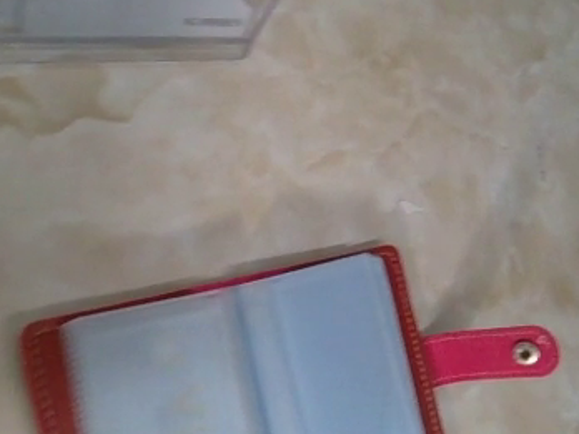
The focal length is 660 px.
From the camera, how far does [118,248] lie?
209mm

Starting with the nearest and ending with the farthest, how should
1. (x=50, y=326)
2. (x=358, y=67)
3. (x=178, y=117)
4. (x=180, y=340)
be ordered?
(x=50, y=326) → (x=180, y=340) → (x=178, y=117) → (x=358, y=67)

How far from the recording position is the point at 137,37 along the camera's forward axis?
0.224 metres

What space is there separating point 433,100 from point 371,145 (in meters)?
0.054

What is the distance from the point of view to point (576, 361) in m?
0.351

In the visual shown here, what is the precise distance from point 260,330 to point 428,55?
0.178 metres

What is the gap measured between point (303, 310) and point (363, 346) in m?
0.030

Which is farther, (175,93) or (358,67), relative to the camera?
(358,67)

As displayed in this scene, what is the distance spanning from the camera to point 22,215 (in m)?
0.192

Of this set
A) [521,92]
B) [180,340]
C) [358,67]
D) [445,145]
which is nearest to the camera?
[180,340]

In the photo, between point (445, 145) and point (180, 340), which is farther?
point (445, 145)

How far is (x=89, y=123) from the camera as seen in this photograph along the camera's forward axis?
0.212 m

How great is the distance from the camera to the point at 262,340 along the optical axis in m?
0.224

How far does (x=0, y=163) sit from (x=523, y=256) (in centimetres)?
25.8

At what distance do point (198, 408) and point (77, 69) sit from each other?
118 millimetres

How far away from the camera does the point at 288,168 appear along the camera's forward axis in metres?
0.261

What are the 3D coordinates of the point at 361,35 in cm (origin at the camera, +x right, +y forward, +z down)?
(3.2, 30.6, -8.3)

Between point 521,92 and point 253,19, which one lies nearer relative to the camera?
point 253,19

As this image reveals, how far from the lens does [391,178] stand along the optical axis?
0.972 ft

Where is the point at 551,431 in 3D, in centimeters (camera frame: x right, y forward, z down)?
(12.6, 32.5, 10.4)

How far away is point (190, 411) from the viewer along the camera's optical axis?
202 mm

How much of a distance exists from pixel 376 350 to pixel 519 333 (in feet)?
0.204

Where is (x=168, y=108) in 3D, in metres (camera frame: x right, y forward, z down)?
(-0.043, 0.232, -0.039)
